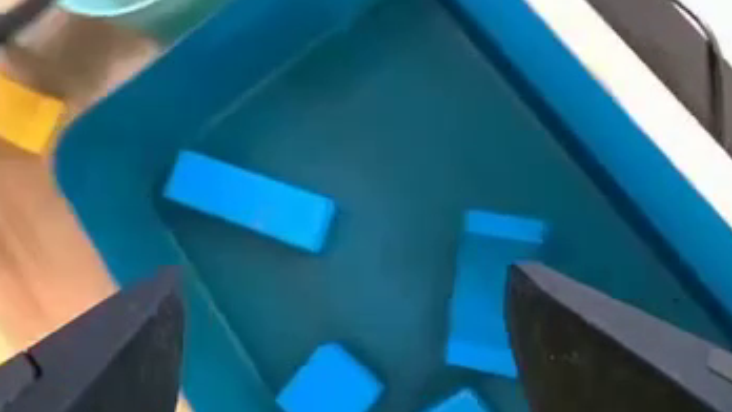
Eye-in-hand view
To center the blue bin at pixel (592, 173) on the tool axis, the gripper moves 12 cm to the right and 4 cm down.
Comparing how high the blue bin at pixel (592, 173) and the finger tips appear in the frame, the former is higher.
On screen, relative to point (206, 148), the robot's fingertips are lower.
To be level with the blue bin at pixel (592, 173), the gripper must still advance 17 cm.
